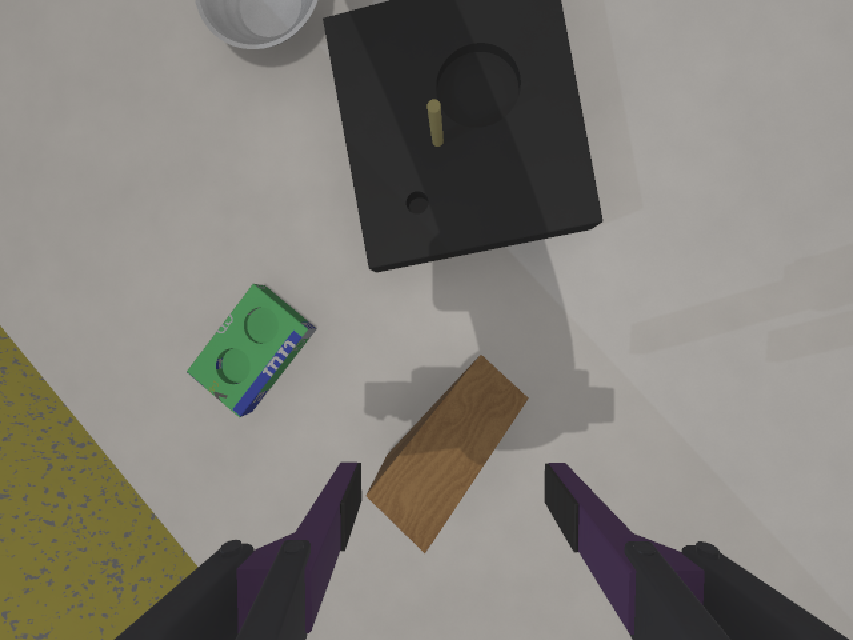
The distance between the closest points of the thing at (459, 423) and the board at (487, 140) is 63 mm.
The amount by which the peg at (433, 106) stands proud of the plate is 36 mm.
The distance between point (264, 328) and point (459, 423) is 134 mm.
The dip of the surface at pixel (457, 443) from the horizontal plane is 32°.
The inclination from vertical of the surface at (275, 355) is 89°.
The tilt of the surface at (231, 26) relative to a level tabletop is 43°.
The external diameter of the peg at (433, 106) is 7 mm.
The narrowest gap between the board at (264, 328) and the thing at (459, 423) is 87 mm.
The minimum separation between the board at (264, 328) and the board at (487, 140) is 53 mm.
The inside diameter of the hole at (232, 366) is 23 mm.
